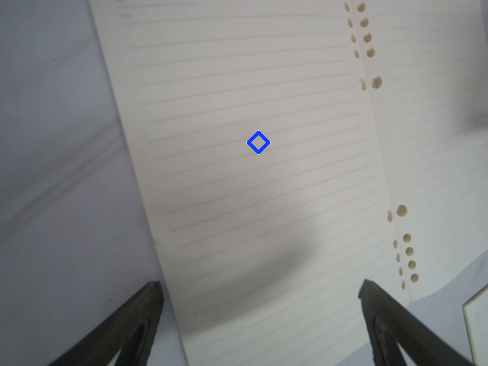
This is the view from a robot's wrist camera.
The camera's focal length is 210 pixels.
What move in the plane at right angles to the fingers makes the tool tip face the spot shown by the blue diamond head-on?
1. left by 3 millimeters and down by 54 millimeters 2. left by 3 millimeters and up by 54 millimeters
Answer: 2.
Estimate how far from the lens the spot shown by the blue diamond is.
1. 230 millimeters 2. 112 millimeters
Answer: 2.
